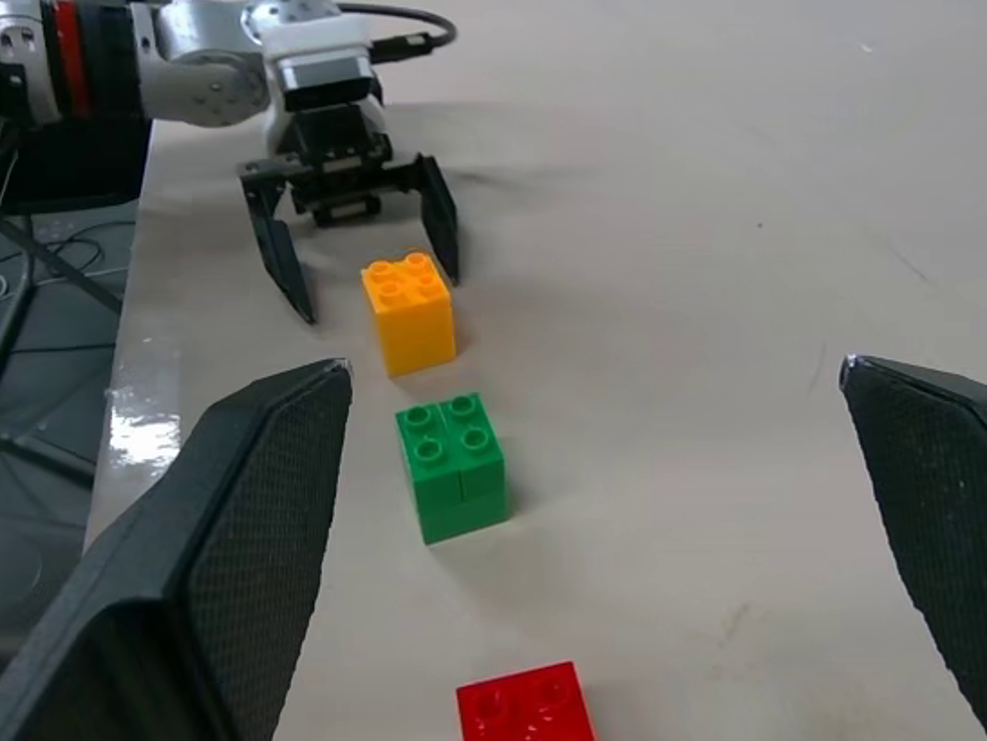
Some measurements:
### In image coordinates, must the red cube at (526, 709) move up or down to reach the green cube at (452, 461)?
Up.

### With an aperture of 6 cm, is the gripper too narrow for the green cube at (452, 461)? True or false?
False.

